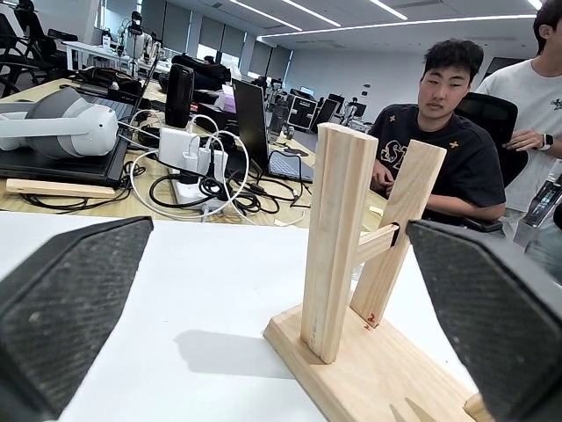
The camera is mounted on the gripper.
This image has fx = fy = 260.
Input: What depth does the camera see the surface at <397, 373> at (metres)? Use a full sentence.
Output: The depth of the surface at <397, 373> is 0.268 metres.
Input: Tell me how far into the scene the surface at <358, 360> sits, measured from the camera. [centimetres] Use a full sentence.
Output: From the lens, the surface at <358, 360> is about 26.8 centimetres away.
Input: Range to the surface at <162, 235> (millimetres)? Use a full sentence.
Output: Looking through the camera, the surface at <162, 235> is about 401 millimetres away.
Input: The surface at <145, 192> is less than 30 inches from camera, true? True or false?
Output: true
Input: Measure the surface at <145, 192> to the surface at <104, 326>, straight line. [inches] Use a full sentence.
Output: From the surface at <145, 192> to the surface at <104, 326> it is 19.1 inches.
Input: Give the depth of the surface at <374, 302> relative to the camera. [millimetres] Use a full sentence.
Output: The estimated depth of the surface at <374, 302> from the camera is 312 millimetres.
